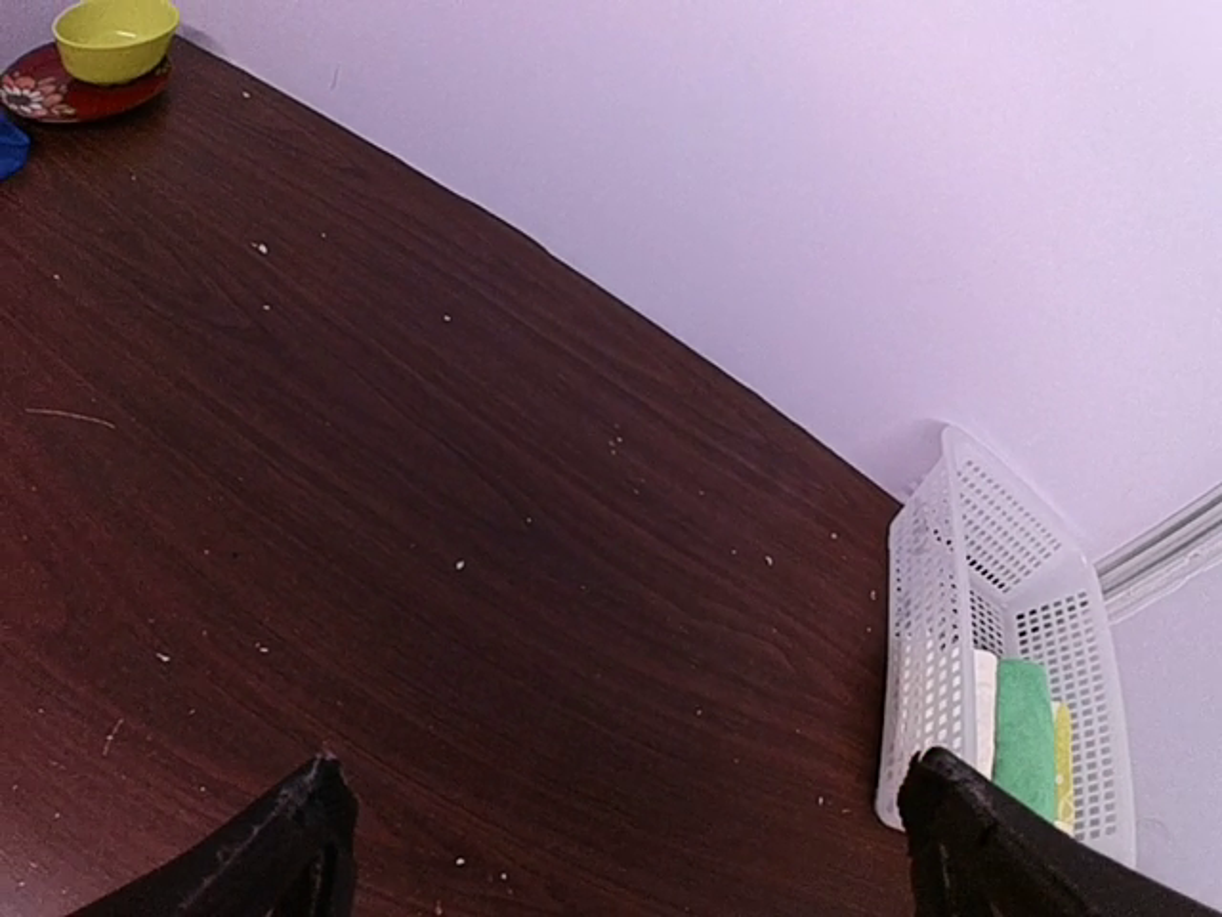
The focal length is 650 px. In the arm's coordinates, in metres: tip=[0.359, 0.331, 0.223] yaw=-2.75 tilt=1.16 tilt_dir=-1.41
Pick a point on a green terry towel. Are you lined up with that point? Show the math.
Green terry towel: at (1024, 768)
Spot straight below the gripper: (405, 851)
Gap right in the image ≈ 0.402 m
Gap up in the image ≈ 0.039 m
Image right, in the arm's axes = (cos(yaw), sin(yaw)) = (cos(-2.75), sin(-2.75)) = (-0.924, -0.382)
Image up, in the arm's axes = (-sin(yaw), cos(yaw)) = (0.382, -0.924)
Move = gap right * image right + gap up * image up = 0.402 * (-0.924, -0.382) + 0.039 * (0.382, -0.924) = (-0.357, -0.190) m
New position = tip + move = (0.359, 0.331) + (-0.357, -0.190) = (0.002, 0.141) m
Distance to move = sqrt((-0.357)^2 + (-0.190)^2) = 0.404 m
Lined up (within 0.02 m)? 0.404 >= 0.02, so no
